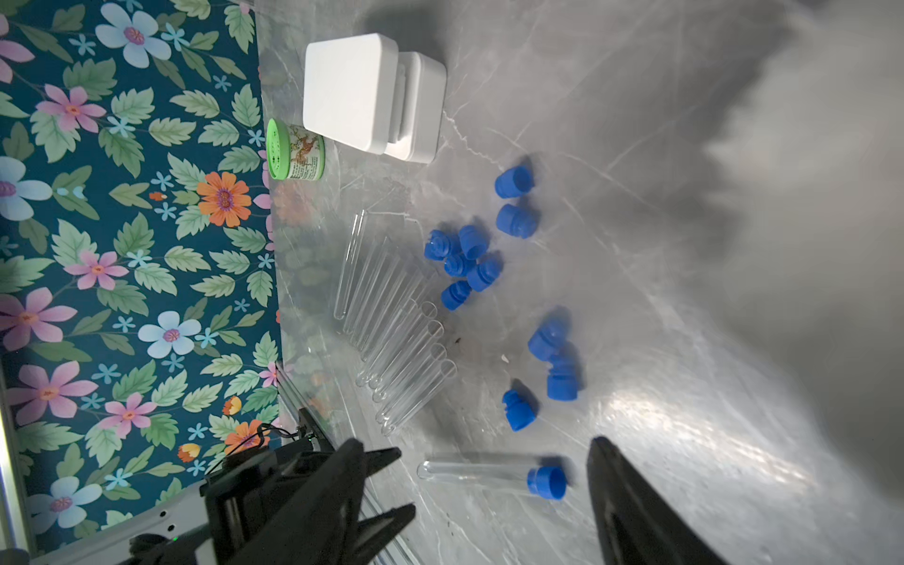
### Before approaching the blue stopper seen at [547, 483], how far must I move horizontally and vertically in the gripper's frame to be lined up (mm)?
Right: 44 millimetres / down: 89 millimetres

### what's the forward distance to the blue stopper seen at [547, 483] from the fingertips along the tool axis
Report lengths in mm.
48 millimetres

